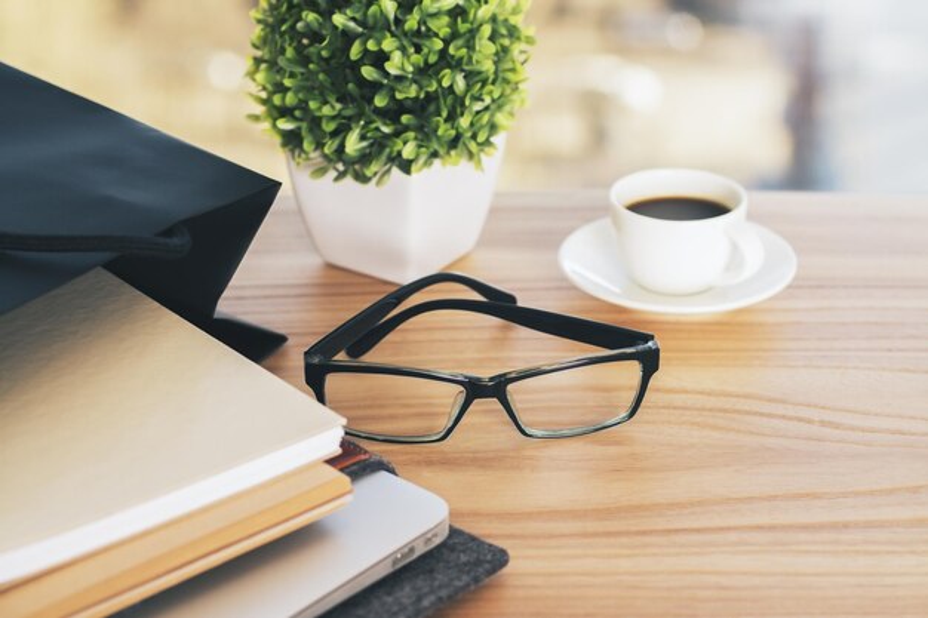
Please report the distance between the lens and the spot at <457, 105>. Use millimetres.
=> 789 mm
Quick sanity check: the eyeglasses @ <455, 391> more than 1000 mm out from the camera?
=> No
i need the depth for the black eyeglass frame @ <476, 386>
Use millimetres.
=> 710 mm
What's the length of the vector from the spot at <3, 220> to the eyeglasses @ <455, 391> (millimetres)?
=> 208 mm
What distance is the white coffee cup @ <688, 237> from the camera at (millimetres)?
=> 794 mm
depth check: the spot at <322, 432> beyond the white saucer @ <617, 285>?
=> No
